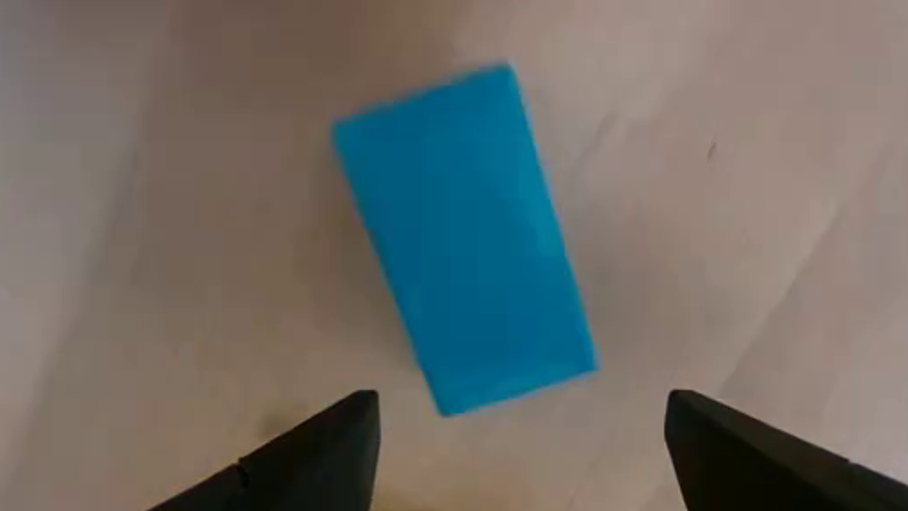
Can you estimate how long the blue block is (m)? No need to be exact.
=> Approximately 0.06 meters
Does the blue block measure wider than 0.02 meters across?
=> Yes
